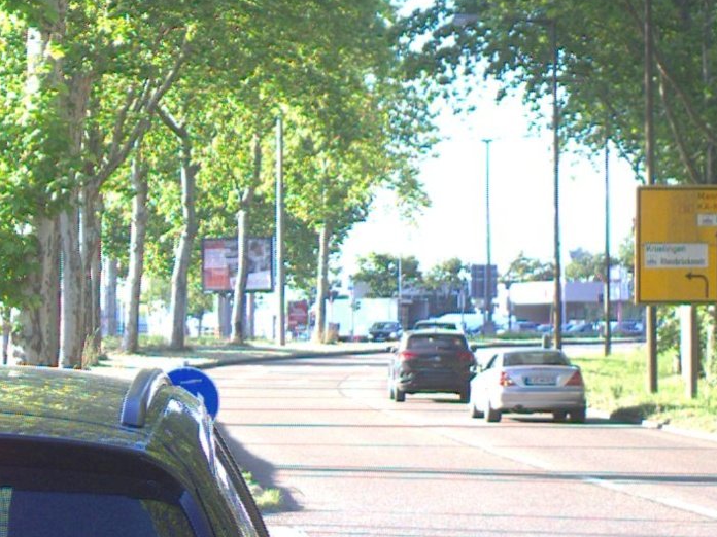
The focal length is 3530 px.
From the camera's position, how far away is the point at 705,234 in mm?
68003

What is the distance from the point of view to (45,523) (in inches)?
196

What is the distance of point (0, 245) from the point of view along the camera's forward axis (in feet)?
134

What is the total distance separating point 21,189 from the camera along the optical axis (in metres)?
40.6

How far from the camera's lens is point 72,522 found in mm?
4950

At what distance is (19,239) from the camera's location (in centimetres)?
4052

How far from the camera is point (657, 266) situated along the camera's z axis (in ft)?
222
